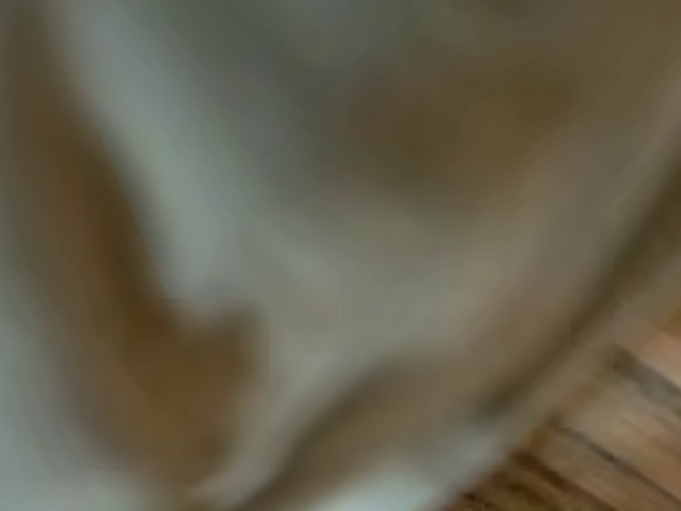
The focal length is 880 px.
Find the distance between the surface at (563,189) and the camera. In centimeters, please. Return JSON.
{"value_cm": 7.6}

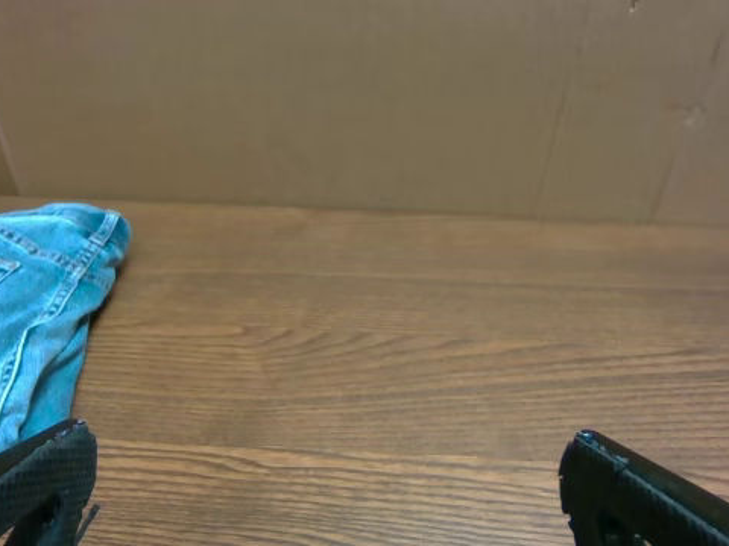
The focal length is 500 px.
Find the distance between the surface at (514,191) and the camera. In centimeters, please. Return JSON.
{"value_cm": 61.1}

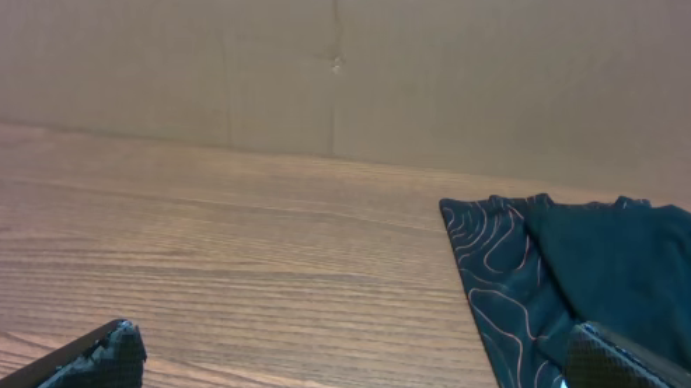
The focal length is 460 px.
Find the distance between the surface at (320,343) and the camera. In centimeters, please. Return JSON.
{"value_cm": 33.9}

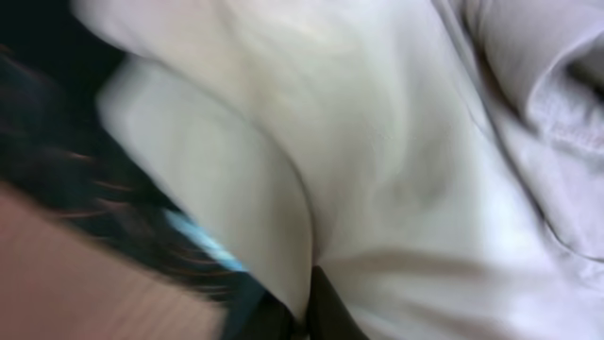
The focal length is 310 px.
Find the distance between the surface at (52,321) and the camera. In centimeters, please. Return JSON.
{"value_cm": 15.3}

